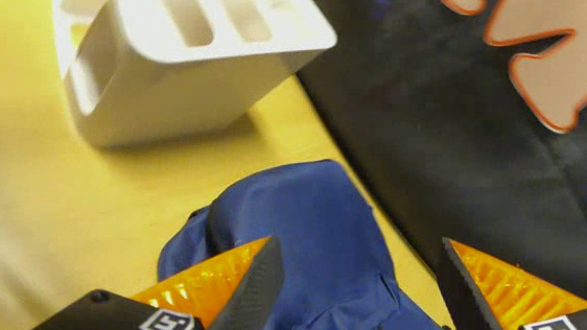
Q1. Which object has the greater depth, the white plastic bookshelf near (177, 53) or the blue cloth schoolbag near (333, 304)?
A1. The blue cloth schoolbag

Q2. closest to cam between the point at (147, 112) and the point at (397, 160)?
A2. The point at (147, 112)

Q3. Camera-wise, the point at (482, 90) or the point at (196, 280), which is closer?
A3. The point at (196, 280)

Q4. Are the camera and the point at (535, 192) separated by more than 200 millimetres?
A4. Yes

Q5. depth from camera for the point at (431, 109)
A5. 504 millimetres

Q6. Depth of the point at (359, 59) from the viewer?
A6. 552 millimetres

